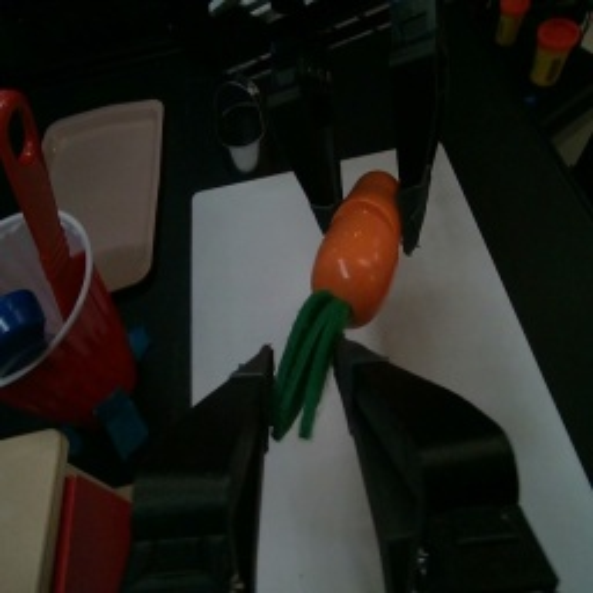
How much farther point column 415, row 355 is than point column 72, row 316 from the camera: 95 mm.
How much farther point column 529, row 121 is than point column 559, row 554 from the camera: 165 mm.
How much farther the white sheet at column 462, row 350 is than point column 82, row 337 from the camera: 80 mm.
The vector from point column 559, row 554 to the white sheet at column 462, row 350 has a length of 120 mm.
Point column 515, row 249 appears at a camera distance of 340 mm.
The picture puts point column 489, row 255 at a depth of 338 mm.
